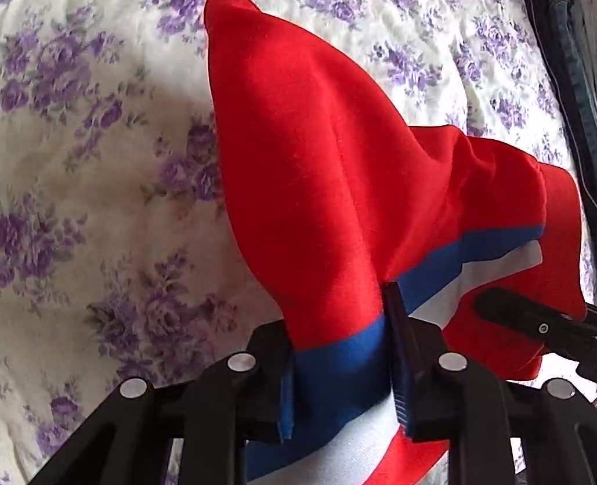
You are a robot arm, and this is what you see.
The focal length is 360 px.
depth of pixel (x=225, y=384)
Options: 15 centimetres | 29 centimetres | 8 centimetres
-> 8 centimetres
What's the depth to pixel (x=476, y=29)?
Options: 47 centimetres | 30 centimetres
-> 30 centimetres
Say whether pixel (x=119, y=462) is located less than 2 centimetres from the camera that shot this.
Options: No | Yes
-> No
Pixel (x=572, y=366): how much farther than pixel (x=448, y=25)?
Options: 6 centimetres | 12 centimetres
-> 6 centimetres
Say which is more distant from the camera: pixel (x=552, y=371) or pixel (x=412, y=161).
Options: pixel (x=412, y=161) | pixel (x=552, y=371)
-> pixel (x=552, y=371)
